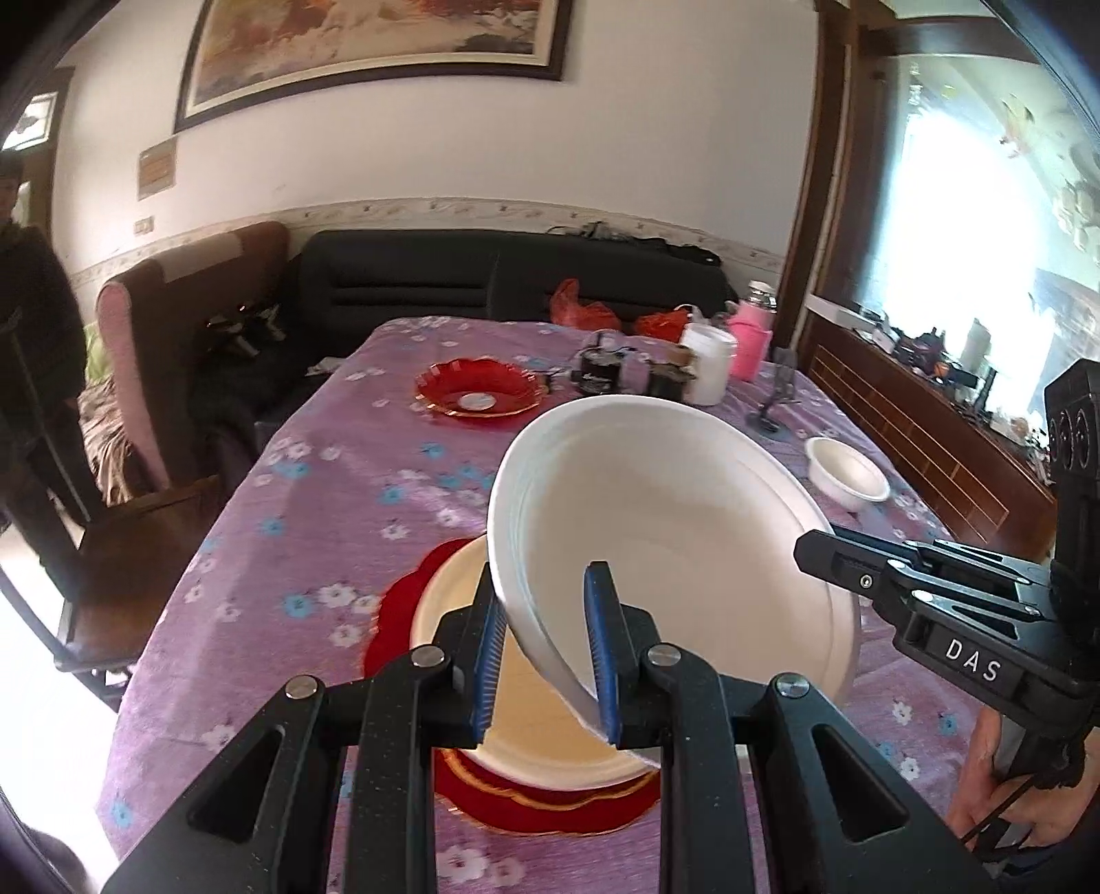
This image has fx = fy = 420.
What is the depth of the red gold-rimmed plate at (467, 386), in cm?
51.9
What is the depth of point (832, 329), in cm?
124.4
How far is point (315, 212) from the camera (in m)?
1.398
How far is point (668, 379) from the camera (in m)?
0.543
